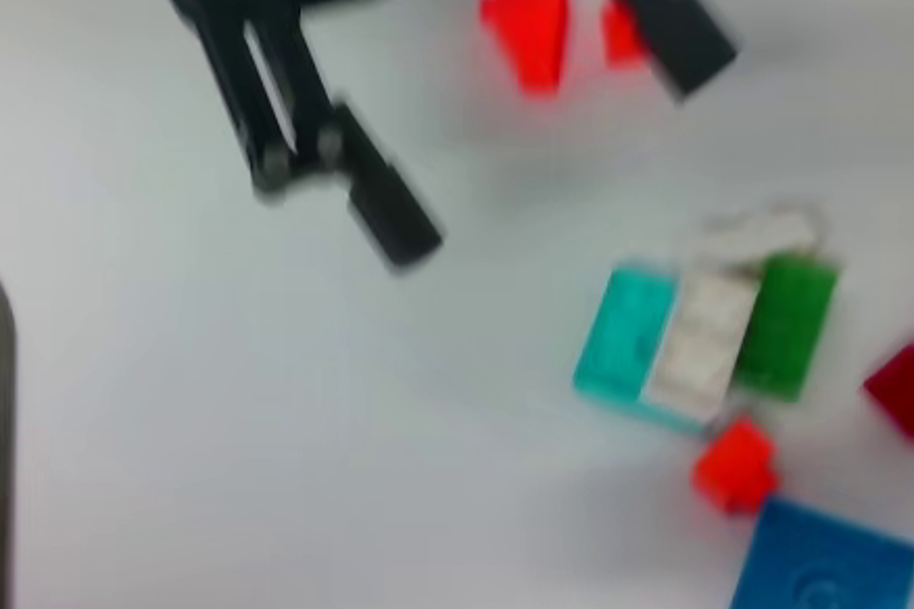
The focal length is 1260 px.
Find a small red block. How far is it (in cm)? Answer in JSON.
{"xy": [524, 7], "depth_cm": 32.0}
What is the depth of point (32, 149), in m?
0.358
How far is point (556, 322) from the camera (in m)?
0.300
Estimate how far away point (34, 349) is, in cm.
32.7
